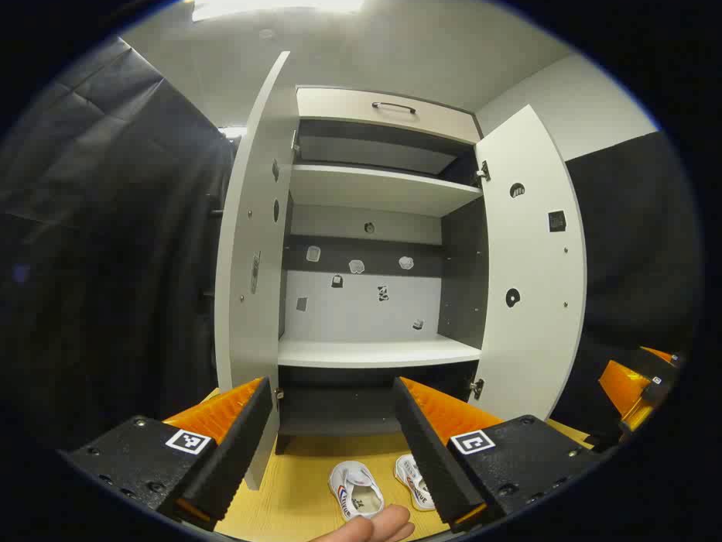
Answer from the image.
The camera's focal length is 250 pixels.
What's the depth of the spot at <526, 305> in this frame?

36.8 cm

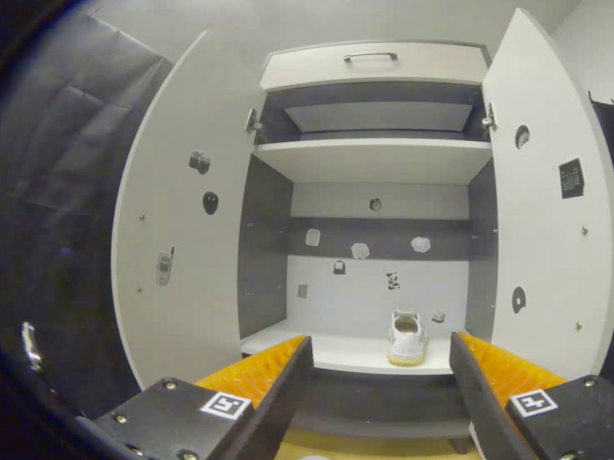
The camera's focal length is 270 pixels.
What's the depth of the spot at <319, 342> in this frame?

54.2 cm

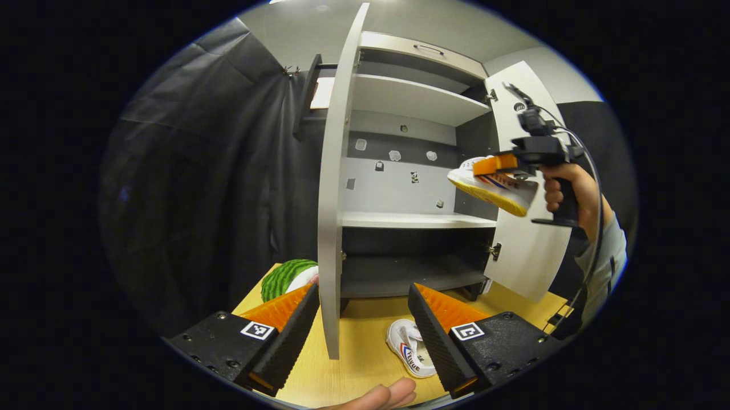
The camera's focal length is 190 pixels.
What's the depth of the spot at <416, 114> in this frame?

59.6 cm

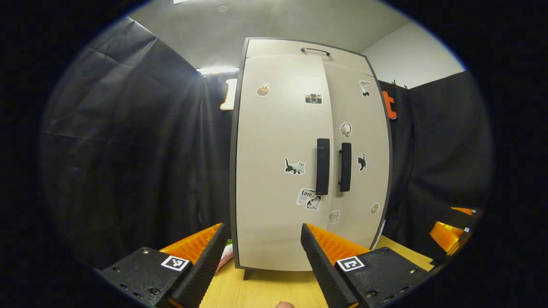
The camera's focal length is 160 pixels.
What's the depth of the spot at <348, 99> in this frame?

43.4 cm

